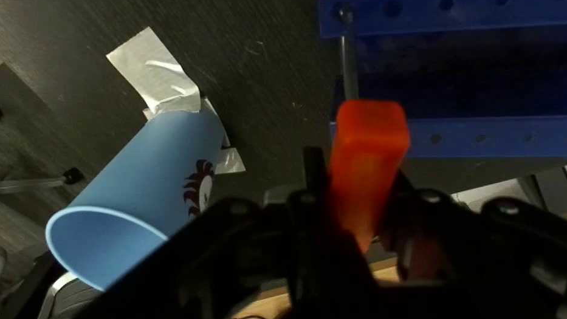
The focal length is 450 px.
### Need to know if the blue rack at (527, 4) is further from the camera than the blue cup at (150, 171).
no

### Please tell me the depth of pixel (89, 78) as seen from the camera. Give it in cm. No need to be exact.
about 38 cm

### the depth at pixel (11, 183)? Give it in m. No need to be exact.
about 2.12 m

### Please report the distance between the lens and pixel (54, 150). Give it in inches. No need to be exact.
about 84 in

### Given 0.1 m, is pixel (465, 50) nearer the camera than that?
no

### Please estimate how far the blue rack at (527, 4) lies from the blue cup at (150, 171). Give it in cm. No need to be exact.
about 22 cm

